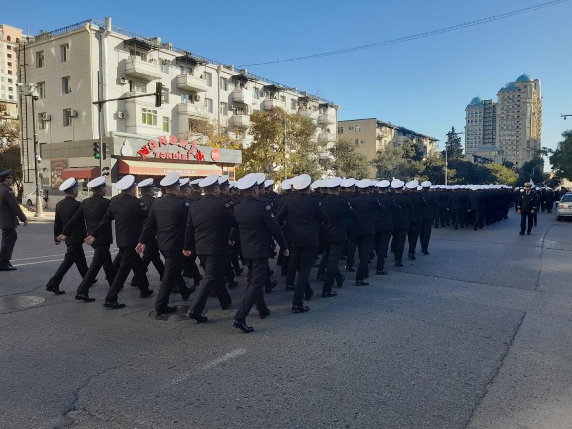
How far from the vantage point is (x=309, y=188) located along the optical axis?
7078mm

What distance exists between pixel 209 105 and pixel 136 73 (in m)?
9.79

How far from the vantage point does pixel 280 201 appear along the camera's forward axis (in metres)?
8.64

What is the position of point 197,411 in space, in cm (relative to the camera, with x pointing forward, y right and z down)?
(349, -70, 155)

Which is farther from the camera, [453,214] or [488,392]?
[453,214]

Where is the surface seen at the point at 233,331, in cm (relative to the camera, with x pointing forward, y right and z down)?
(545, -65, 144)

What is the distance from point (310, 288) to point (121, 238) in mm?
3027

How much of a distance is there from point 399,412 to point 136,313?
13.5 ft

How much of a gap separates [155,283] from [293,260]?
2.66 meters

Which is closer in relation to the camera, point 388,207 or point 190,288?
point 190,288

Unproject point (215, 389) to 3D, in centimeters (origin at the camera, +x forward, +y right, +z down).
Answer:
(386, -62, 153)

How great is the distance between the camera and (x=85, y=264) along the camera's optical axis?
7653 millimetres

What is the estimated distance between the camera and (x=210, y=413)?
3.45 meters

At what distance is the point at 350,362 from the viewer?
14.6 feet

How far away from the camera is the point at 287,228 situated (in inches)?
316

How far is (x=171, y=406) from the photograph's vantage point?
141 inches

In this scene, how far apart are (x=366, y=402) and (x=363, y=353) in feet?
3.52

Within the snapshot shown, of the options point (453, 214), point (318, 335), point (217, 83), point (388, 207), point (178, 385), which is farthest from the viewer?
point (217, 83)

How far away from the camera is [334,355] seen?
4626 millimetres

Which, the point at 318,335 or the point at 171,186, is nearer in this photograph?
the point at 318,335

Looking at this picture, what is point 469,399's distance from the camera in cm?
366

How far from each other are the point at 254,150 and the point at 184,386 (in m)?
35.9

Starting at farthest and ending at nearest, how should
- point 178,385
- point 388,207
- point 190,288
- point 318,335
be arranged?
1. point 388,207
2. point 190,288
3. point 318,335
4. point 178,385
